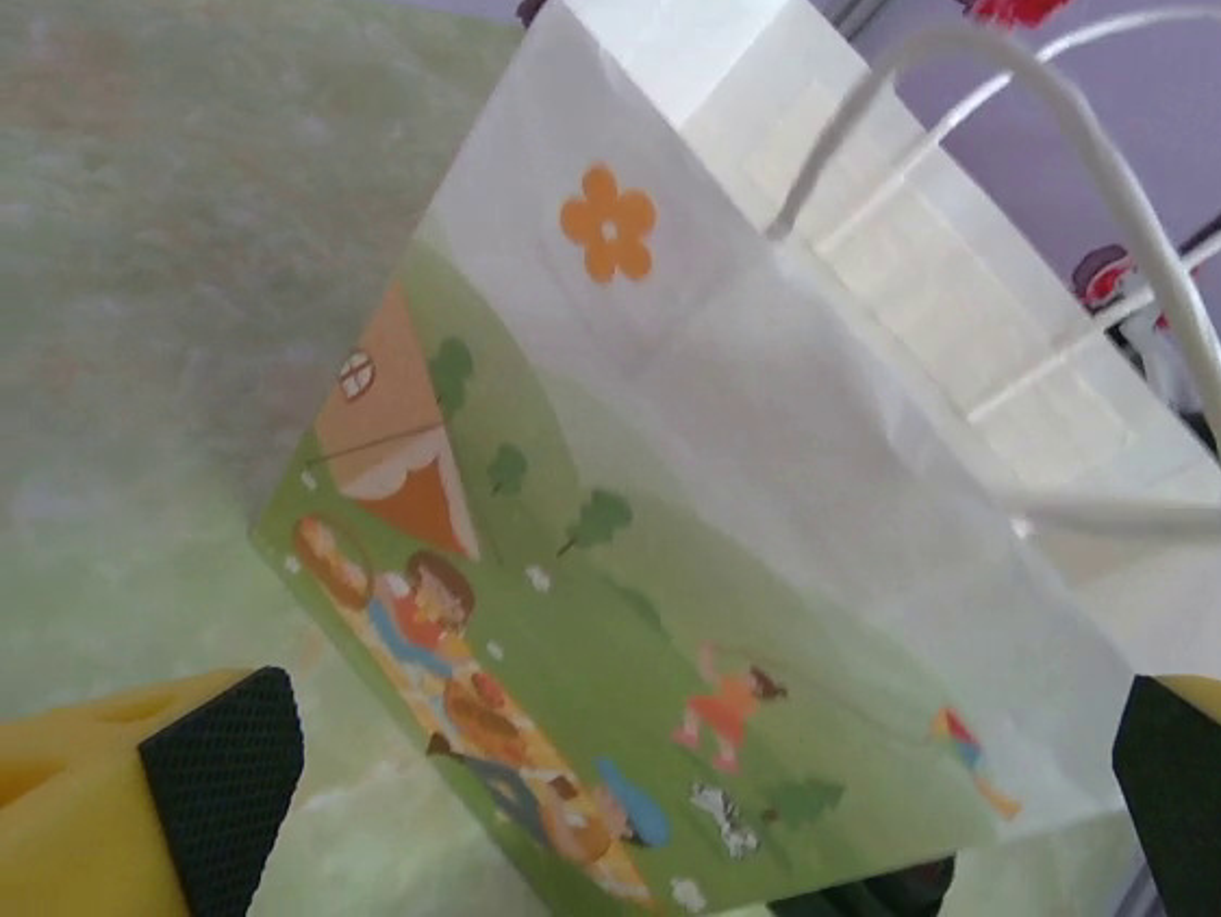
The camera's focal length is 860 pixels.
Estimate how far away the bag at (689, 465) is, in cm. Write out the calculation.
Actual span ≈ 20.0 cm
Edge pixels: (434, 198), (1042, 834)
Span in pixels = √((1042 − 434)² + (834 − 198)²) = 880 px
Distance from the camera = focal length × actual span / span in pixels = 860 × 20.0 / 880 = 19.5 cm
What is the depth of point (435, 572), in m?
0.278
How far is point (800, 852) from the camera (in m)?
0.229
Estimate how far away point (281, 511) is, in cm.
31.8
